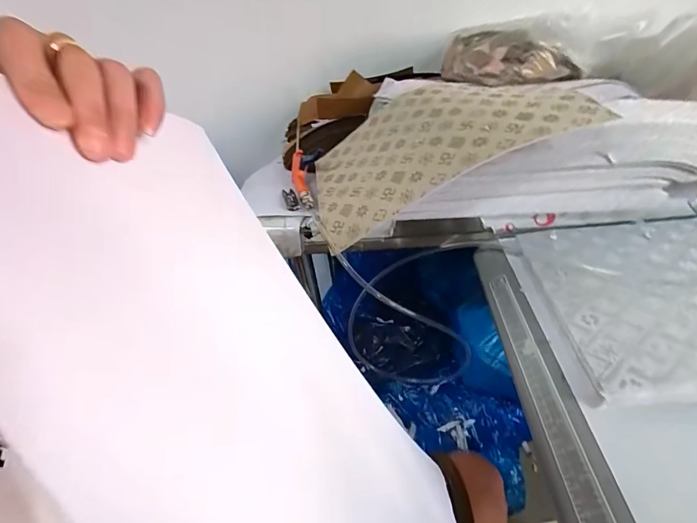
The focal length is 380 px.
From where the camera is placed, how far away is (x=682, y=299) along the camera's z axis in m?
0.400

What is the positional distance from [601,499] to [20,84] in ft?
1.539

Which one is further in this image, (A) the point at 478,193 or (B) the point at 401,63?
(B) the point at 401,63

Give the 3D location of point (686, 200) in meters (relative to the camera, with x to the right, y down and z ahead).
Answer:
(0.468, -0.085, 0.519)

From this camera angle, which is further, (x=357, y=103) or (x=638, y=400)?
(x=357, y=103)

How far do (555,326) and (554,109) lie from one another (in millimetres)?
285

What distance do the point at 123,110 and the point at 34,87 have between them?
0.134ft

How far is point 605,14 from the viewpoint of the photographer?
2.659 feet

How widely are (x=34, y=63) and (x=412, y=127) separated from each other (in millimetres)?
488

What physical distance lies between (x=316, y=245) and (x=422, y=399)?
53.2 centimetres

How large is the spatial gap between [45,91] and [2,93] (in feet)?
0.061

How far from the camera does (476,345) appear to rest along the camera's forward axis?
85.9 cm

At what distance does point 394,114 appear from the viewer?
25.36 inches

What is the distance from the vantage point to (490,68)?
637mm

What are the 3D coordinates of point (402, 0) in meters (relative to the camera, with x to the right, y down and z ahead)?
(0.080, -0.385, 0.555)

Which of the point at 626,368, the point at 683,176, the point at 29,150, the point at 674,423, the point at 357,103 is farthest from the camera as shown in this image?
the point at 357,103

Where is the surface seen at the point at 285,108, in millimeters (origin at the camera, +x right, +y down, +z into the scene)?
(-168, -408, 1001)

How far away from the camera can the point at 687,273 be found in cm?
42.8

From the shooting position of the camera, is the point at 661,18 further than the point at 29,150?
Yes

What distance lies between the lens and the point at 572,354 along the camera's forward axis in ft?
1.259

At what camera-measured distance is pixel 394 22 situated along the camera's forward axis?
62.8 cm

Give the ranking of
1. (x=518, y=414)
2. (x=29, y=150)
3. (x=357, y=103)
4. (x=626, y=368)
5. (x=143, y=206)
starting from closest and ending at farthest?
(x=29, y=150) → (x=143, y=206) → (x=626, y=368) → (x=357, y=103) → (x=518, y=414)

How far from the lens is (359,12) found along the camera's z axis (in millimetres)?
546
